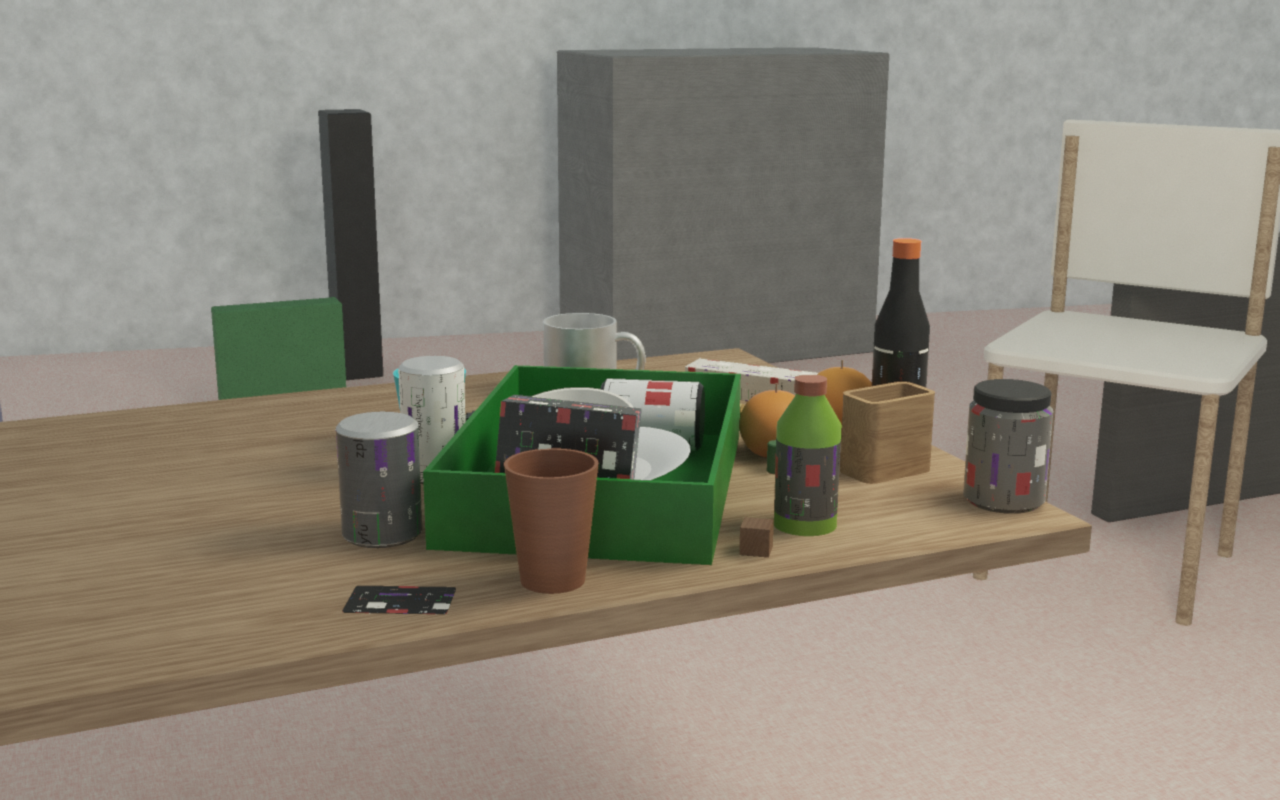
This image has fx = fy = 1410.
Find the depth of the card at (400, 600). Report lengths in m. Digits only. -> 1.17
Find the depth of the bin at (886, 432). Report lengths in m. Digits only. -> 1.45
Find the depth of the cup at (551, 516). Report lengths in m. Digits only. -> 1.16
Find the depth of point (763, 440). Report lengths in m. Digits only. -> 1.51
